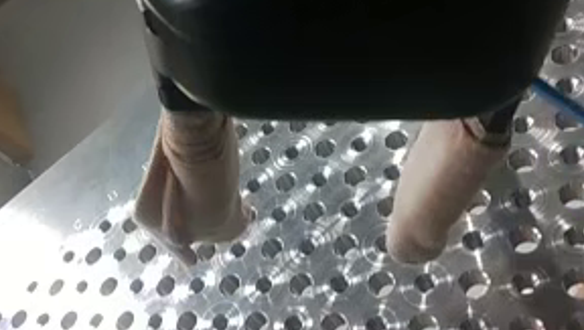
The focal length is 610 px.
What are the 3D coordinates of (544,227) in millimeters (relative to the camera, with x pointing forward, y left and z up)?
(183, -74, -19)

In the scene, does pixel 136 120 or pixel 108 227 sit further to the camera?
pixel 136 120

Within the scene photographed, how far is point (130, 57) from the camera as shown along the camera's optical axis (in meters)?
1.619

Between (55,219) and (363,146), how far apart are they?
149mm

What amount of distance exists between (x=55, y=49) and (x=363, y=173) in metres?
1.780

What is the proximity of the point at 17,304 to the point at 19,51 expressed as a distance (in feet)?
6.030

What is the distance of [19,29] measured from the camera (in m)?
2.003

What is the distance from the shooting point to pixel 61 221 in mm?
280

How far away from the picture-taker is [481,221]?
19.2 centimetres

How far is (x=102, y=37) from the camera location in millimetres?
1737

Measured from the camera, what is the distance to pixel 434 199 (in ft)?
0.447

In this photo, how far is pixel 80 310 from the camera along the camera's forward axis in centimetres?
24.4

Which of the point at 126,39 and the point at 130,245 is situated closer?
the point at 130,245

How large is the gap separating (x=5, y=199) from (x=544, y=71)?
1487 mm

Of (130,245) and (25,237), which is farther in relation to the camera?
(25,237)

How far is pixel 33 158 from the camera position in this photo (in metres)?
1.505

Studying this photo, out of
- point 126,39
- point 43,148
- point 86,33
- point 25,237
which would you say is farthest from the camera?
point 86,33

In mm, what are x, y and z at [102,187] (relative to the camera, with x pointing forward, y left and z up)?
(282, 87, -10)

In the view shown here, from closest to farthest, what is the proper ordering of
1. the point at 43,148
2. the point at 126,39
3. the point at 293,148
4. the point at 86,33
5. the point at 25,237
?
the point at 293,148, the point at 25,237, the point at 43,148, the point at 126,39, the point at 86,33

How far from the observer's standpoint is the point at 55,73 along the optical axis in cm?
172.9

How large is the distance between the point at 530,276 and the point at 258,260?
3.61 inches

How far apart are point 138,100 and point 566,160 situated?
7.95 inches

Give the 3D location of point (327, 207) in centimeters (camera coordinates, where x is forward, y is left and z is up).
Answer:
(22.1, -1.3, -1.5)
